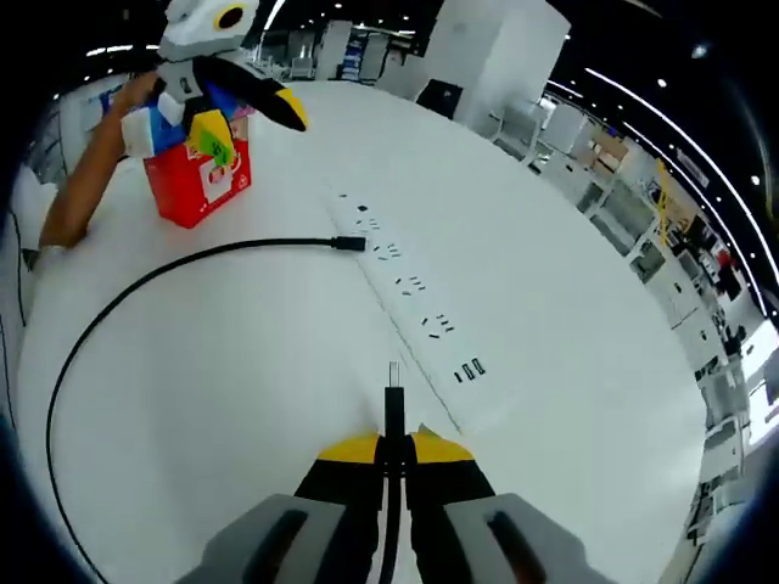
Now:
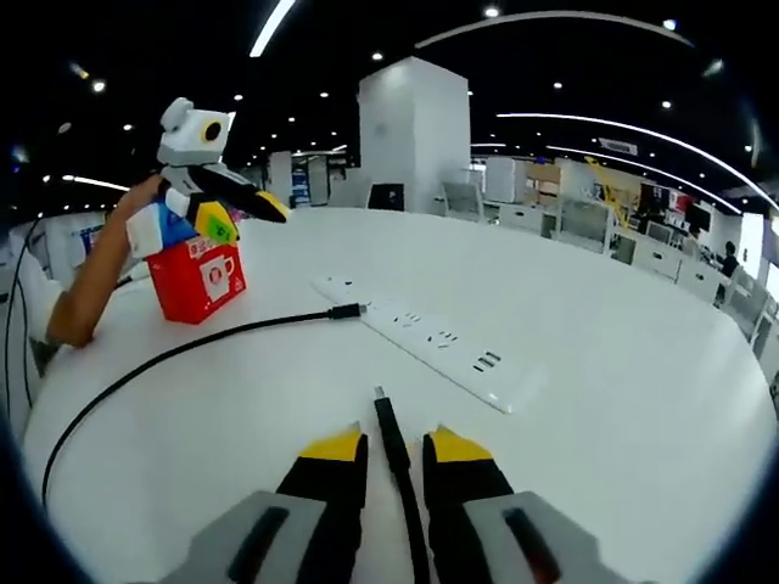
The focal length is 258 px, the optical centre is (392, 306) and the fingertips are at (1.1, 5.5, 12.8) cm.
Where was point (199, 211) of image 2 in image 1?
[193, 122]
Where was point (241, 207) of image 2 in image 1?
[256, 104]
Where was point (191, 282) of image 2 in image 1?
[188, 185]
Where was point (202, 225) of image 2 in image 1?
[196, 139]
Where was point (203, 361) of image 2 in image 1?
[196, 283]
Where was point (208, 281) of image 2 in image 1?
[207, 181]
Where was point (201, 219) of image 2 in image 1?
[195, 133]
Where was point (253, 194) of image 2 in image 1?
[273, 92]
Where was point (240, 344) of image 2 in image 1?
[232, 268]
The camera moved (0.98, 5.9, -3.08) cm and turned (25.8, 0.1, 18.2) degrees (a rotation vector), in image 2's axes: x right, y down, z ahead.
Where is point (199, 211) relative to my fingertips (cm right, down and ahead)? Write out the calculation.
Match in image 1: (193, 122)
Lens distortion: too large to triangulate
Estimated depth ≈ 16.0 cm
Right of the camera ≈ -16.3 cm
Down from the camera ≈ -8.1 cm
From the fingertips = (right, down, depth) - fingertips = (-16.3, -8.1, 16.0) - (1.1, 5.5, 12.8) = (-17.4, -13.6, 3.2) cm
Is that point where the fingertips would close? no
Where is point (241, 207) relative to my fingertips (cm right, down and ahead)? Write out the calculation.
Match in image 1: (256, 104)
Lens distortion: too large to triangulate
Estimated depth ≈ 23.4 cm
Right of the camera ≈ -16.7 cm
Down from the camera ≈ -11.0 cm
From the fingertips = (right, down, depth) - fingertips = (-16.7, -11.0, 23.4) - (1.1, 5.5, 12.8) = (-17.8, -16.5, 10.6) cm
Is that point where the fingertips would close? no
